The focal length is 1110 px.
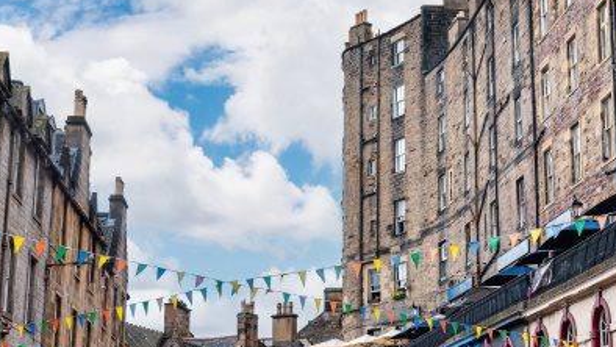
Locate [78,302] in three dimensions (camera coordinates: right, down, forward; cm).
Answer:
(-761, 431, 3745)

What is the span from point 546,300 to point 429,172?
26986mm

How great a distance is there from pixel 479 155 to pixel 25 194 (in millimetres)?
21822

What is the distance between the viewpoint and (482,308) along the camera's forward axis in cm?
3291

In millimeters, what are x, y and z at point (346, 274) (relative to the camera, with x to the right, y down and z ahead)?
(1987, 5228, 57435)

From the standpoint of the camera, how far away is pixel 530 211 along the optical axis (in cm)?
3700

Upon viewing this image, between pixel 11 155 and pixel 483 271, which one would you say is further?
pixel 483 271

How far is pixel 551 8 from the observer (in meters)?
35.4

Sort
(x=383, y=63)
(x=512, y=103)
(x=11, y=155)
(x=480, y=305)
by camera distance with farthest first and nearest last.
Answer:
(x=383, y=63) → (x=512, y=103) → (x=480, y=305) → (x=11, y=155)

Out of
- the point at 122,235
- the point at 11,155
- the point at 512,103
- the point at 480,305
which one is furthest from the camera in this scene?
the point at 122,235

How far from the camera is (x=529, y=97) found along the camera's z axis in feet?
123

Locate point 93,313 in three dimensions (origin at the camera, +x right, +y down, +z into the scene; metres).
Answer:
(-7.59, 4.96, 39.72)

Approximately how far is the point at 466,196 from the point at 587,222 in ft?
65.8

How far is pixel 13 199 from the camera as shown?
2778cm

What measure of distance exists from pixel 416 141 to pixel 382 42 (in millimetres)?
6798

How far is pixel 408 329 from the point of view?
44999mm

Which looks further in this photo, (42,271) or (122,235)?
(122,235)

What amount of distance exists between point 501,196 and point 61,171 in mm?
16262

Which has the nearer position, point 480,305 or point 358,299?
point 480,305

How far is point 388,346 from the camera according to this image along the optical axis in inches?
2122

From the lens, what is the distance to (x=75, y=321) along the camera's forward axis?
3668 cm

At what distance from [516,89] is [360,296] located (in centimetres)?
1953

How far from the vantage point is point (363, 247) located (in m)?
57.1
